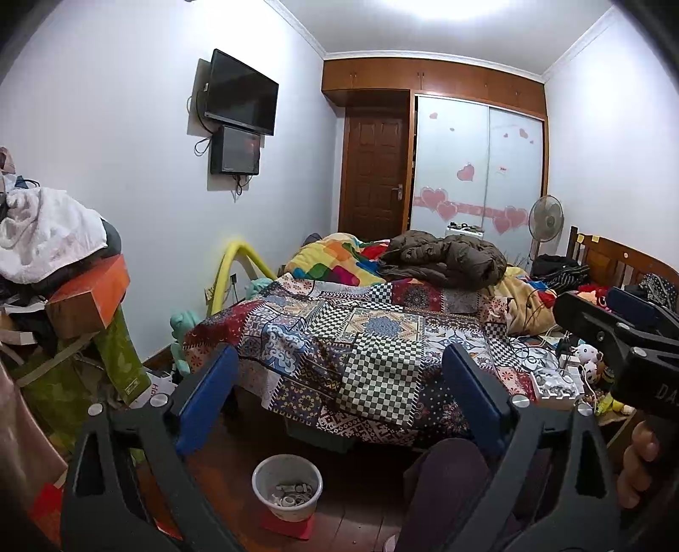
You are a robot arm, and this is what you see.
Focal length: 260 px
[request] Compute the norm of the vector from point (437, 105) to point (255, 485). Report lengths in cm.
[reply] about 309.3cm
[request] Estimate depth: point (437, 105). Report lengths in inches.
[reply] about 84.8in
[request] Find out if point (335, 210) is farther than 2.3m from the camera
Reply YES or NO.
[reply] YES
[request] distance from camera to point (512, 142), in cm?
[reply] about 203.8cm
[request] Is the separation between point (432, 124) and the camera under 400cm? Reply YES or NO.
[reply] YES
